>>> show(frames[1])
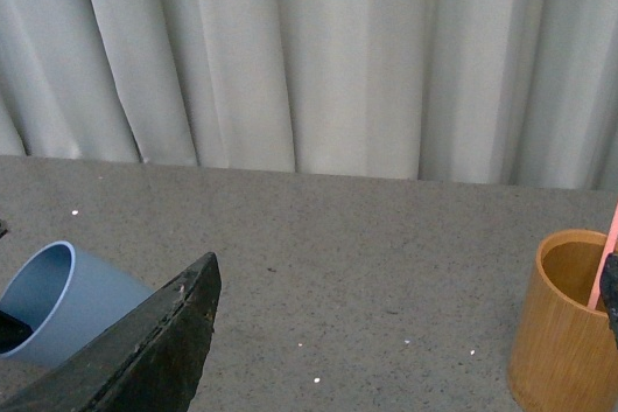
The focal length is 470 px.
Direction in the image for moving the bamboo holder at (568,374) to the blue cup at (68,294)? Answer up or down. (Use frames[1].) Up
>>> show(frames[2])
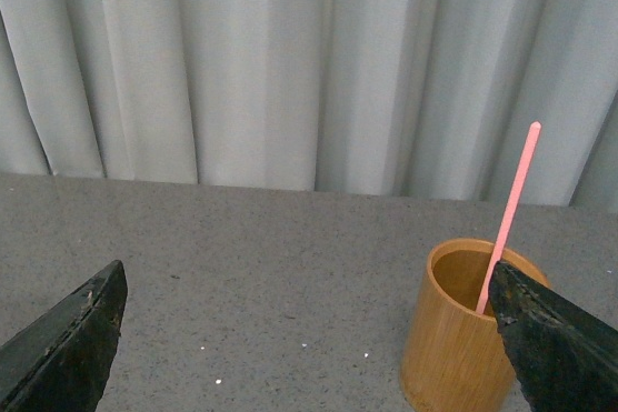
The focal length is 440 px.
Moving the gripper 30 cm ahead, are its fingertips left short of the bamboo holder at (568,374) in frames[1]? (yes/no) No
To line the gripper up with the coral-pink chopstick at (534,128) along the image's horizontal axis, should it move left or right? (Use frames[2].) Right
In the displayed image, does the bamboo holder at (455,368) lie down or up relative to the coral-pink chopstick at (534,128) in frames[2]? Down
